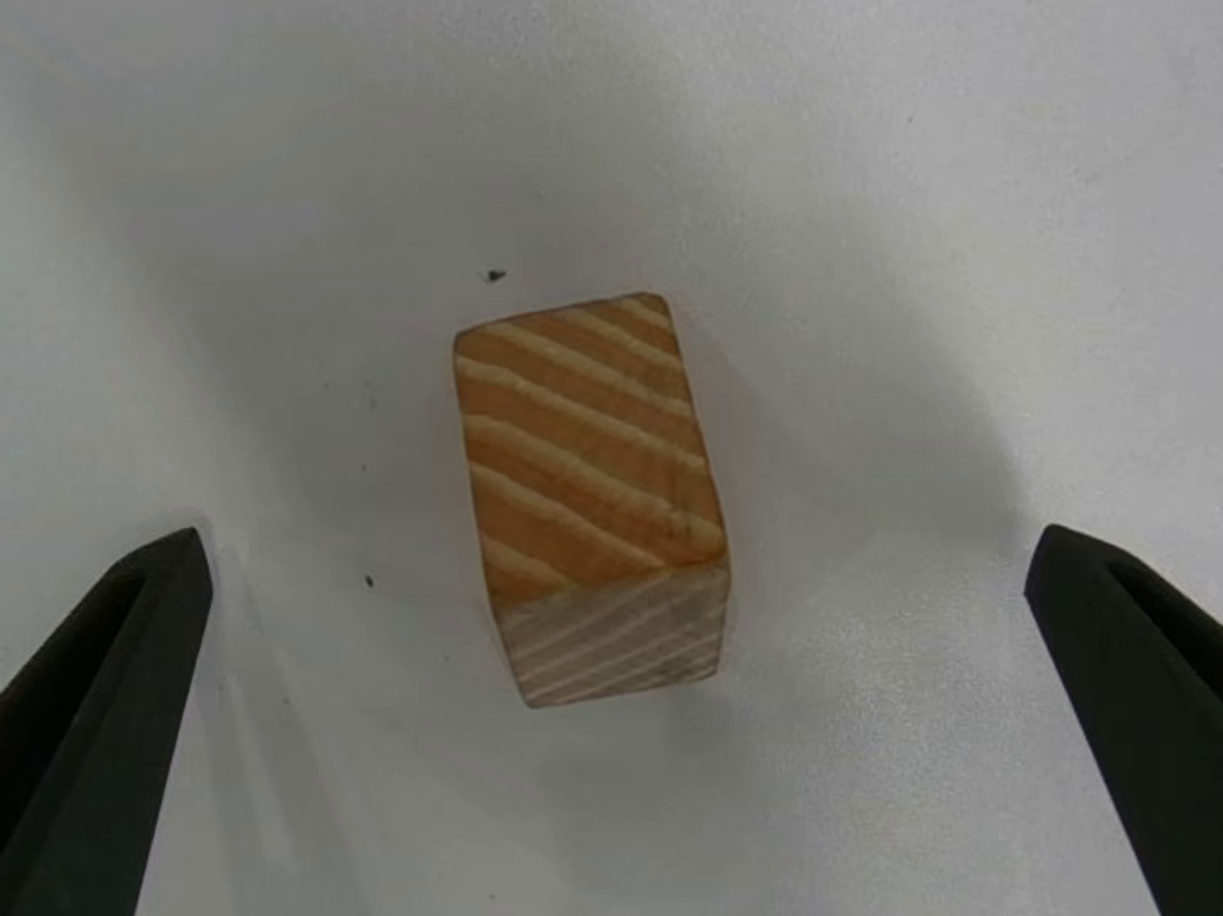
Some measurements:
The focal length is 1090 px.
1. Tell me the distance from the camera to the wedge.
0.113 metres.
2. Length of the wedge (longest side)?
close to 0.047 metres
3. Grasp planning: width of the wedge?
It measures about 0.025 metres.
